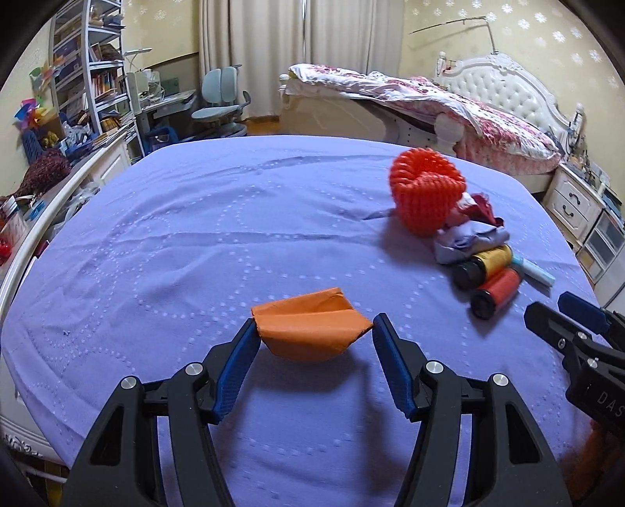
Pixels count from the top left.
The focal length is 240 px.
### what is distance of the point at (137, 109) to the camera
112.8 centimetres

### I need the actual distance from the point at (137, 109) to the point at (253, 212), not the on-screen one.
189.2 centimetres

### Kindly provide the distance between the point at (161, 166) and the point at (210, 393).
40.1 centimetres

